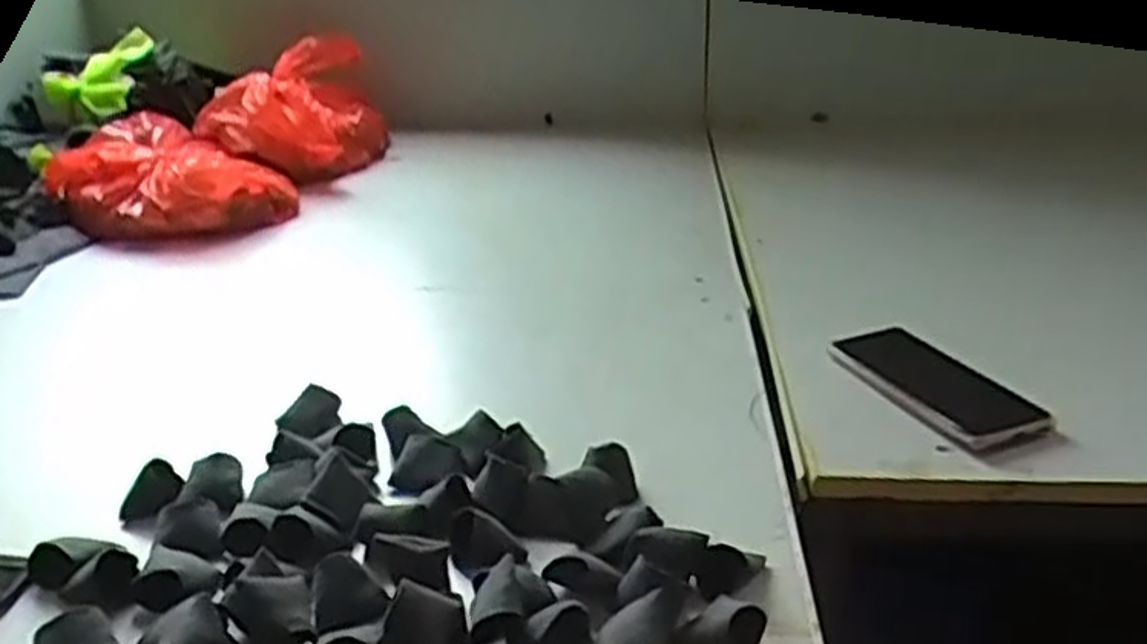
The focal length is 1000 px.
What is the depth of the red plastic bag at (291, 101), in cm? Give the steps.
Edges: (195, 118), (360, 59)
Physical size ~ 22.2 cm
Size in the image = sqrt((360 - 195)**2 + (118 - 59)**2) = 175 px
Distance = focal length * physical size / size in the image = 1000 * 22.2 / 175 = 126.9 cm
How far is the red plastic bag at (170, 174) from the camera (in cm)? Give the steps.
Edges: (50, 195), (288, 177)
Physical size ~ 26.6 cm
Size in the image = sqrt((288 - 50)**2 + (195 - 177)**2) = 239 px
Distance = focal length * physical size / size in the image = 1000 * 26.6 / 239 = 111.3 cm
